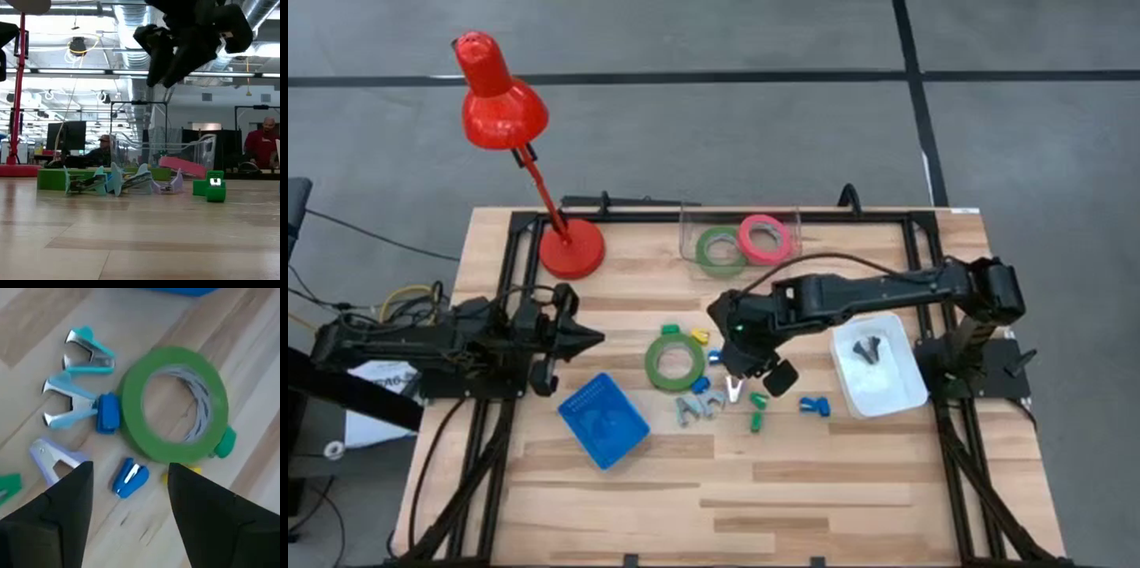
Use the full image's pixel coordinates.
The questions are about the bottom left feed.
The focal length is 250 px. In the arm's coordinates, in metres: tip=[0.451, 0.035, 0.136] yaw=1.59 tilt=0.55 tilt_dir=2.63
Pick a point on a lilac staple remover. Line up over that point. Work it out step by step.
Lilac staple remover: at (57, 457)
Spot straight below the gripper: (75, 463)
Error right in the picture ≈ -0.020 m
Error up in the picture ≈ 0.006 m
Picture right, in the arm's axes = (cos(yaw), sin(yaw)) = (cos(1.59), sin(1.59)) = (-0.019, 1.000)
Picture up, in the arm's axes = (-sin(yaw), cos(yaw)) = (-1.000, -0.019)
Move = error right × picture right + error up × picture up = -0.020 × (-0.019, 1.000) + 0.006 × (-1.000, -0.019) = (-0.006, -0.020) m
Goal = tip + move = (0.451, 0.035) + (-0.006, -0.020) = (0.445, 0.015) m
Distance to move = √((-0.006)² + (-0.020)²) = 0.021 m
Lined up already (within 0.02 m)? 0.021 ≥ 0.02, so no
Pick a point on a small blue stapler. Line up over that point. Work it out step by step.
Small blue stapler: at (130, 477)
Spot straight below the gripper: (75, 463)
Error right in the picture ≈ 0.051 m
Error up in the picture ≈ -0.013 m
Picture right, in the arm's axes = (cos(yaw), sin(yaw)) = (cos(1.59), sin(1.59)) = (-0.019, 1.000)
Picture up, in the arm's axes = (-sin(yaw), cos(yaw)) = (-1.000, -0.019)
Move = error right × picture right + error up × picture up = 0.051 × (-0.019, 1.000) + (-0.013) × (-1.000, -0.019) = (0.012, 0.051) m
Goal = tip + move = (0.451, 0.035) + (0.012, 0.051) = (0.463, 0.086) m
Distance to move = √(0.012² + 0.051²) = 0.052 m
Lined up already (within 0.02 m)? 0.052 ≥ 0.02, so no
